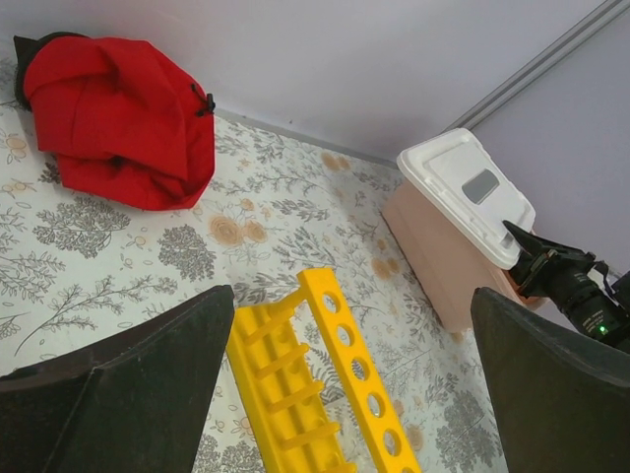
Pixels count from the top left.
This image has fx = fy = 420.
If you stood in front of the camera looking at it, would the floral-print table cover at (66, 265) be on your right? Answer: Yes
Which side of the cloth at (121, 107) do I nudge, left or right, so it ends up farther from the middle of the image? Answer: Right
